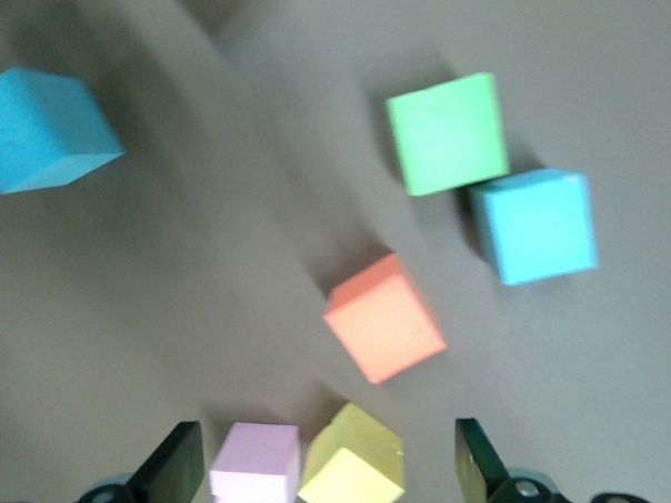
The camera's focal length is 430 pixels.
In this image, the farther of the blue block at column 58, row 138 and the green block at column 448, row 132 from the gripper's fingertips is the blue block.
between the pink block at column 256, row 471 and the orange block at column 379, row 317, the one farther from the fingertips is the pink block.
